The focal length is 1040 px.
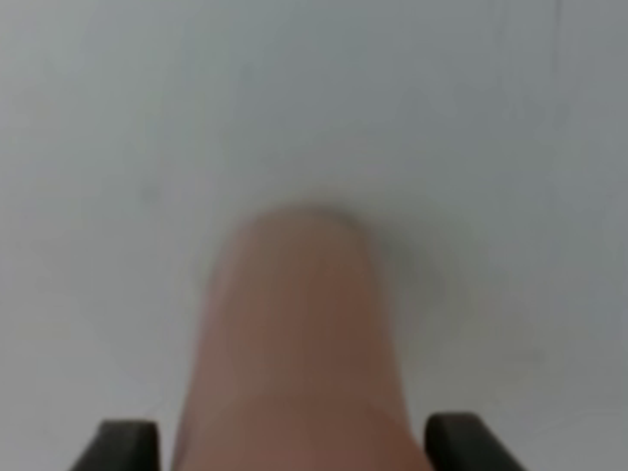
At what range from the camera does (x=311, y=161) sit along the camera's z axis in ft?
0.582

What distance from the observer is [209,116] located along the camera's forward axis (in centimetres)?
17.4

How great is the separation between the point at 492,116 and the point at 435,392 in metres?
0.050

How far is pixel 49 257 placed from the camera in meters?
0.177

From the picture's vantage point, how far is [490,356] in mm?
189

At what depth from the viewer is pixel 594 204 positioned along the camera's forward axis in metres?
0.184

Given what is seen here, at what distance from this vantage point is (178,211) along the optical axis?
17.7 cm

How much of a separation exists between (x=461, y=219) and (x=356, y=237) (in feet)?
0.061

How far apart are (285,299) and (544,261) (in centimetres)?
5.3

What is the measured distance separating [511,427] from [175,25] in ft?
0.307

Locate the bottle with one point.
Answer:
(297, 409)

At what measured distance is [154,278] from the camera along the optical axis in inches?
7.06

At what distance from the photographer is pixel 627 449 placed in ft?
0.644

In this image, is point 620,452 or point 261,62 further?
point 620,452

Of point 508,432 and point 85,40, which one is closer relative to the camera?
point 85,40

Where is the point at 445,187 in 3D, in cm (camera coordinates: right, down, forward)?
(2.3, -0.8, 18.1)

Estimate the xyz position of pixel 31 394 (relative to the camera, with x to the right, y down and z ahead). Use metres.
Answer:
(-0.050, 0.028, 0.182)
